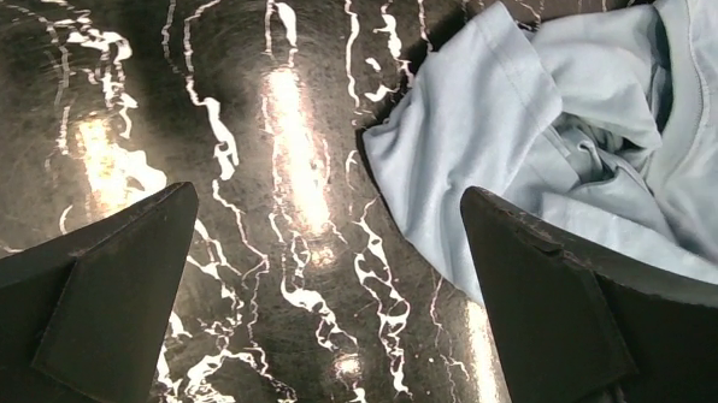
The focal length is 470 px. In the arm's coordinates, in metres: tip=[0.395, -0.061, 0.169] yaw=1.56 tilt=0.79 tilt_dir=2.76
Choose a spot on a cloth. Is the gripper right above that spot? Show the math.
Cloth: at (582, 118)
Going straight down, the gripper lands at: (244, 131)
Error right in the picture ≈ 0.249 m
Error up in the picture ≈ 0.007 m
Picture right, in the arm's axes = (cos(yaw), sin(yaw)) = (cos(1.56), sin(1.56)) = (0.011, 1.000)
Picture up, in the arm's axes = (-sin(yaw), cos(yaw)) = (-1.000, 0.011)
Move = error right × picture right + error up × picture up = 0.249 × (0.011, 1.000) + 0.007 × (-1.000, 0.011) = (-0.004, 0.249) m
Goal = tip + move = (0.395, -0.061) + (-0.004, 0.249) = (0.391, 0.188) m
Distance to move = √((-0.004)² + 0.249²) = 0.249 m
Lined up (within 0.02 m)? 0.249 ≥ 0.02, so no
